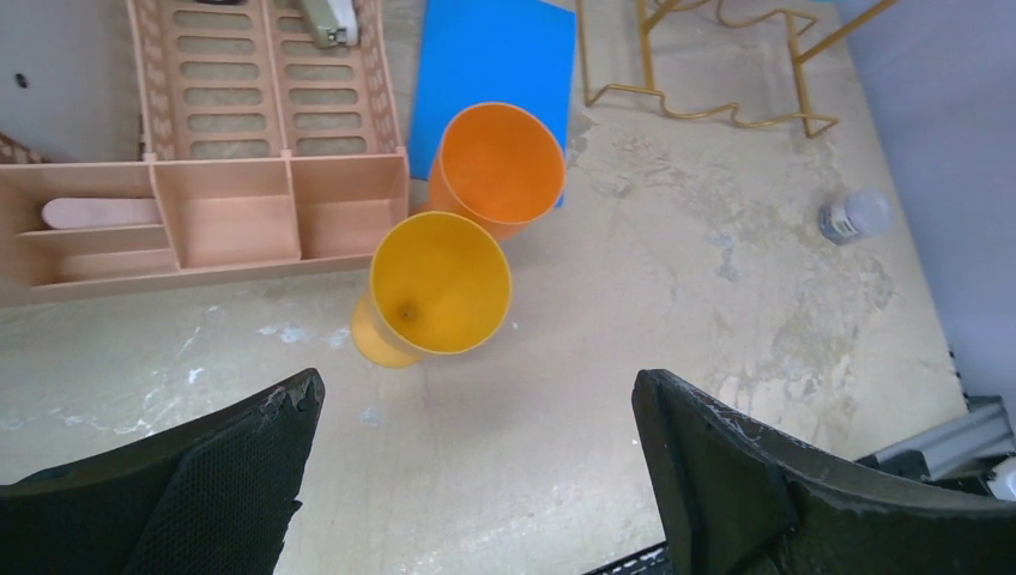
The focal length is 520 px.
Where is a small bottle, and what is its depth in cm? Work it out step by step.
Location: (856, 216)
Endpoints: (848, 195), (861, 237)
Span in pixels = √((861 − 848)² + (237 − 195)²) = 44 px
Physical span ≈ 5.5 cm
Distance = focal length × physical span / span in pixels = 520 × 5.5 / 44 = 65.0 cm
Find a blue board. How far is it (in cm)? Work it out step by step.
Location: (499, 44)
Endpoints: (418, 84), (569, 97)
Span in pixels = √((569 − 418)² + (97 − 84)²) = 152 px
Physical span ≈ 15.8 cm
Distance = focal length × physical span / span in pixels = 520 × 15.8 / 152 = 54.1 cm
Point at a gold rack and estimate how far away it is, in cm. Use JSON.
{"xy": [816, 122], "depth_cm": 70.1}
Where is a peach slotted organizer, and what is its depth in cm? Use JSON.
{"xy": [270, 168], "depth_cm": 35.7}
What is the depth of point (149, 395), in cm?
37.1
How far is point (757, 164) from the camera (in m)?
0.644
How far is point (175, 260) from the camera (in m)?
0.354
